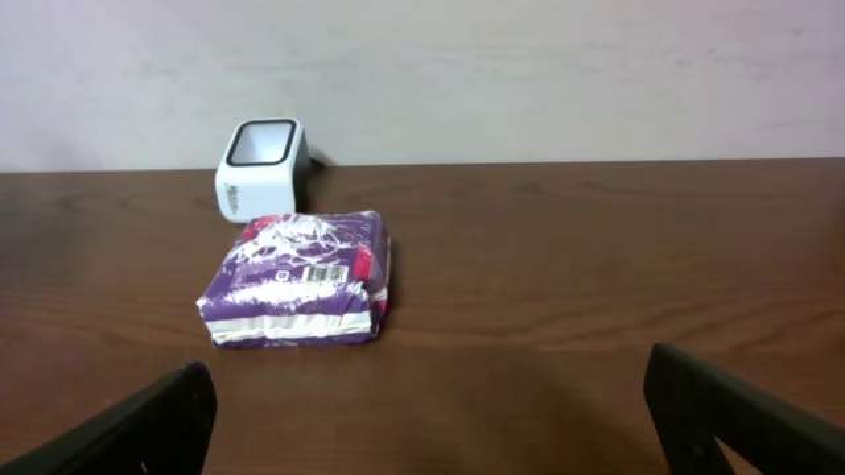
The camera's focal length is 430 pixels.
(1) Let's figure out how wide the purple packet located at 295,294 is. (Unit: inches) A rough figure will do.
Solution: 5 in.
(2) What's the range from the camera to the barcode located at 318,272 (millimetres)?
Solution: 311 mm.
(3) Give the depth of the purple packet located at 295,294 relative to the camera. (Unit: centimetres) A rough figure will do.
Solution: 30 cm.
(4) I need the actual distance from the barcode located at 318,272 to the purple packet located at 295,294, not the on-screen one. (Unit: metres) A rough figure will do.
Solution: 0.02 m.
